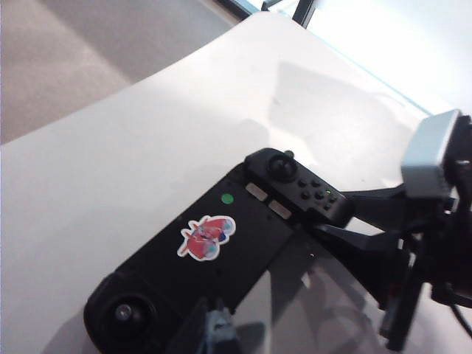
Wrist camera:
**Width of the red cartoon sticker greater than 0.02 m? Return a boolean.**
True

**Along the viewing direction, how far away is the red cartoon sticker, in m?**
Roughly 0.265 m from the viewpoint.

